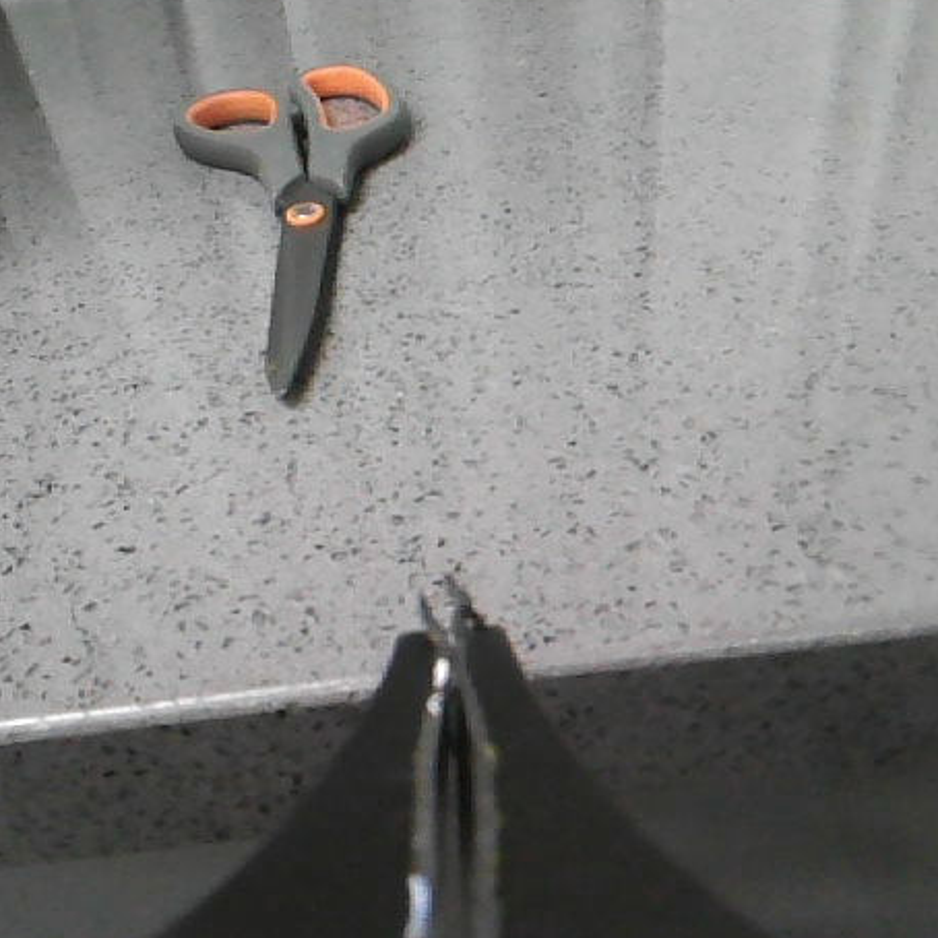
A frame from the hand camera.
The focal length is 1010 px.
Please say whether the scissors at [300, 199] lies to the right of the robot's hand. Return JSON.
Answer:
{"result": false}
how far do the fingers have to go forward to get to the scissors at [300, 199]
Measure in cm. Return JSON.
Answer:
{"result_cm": 20.7}
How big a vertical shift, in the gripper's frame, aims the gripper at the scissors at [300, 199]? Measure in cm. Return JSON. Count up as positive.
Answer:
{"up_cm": 2.9}
